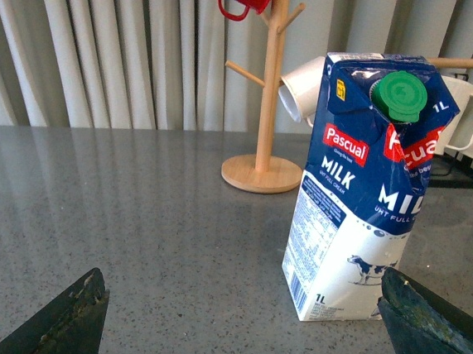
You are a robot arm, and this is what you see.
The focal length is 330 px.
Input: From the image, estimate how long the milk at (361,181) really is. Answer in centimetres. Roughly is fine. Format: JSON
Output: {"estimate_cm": 21}
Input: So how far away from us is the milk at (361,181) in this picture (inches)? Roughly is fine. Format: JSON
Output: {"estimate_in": 9}
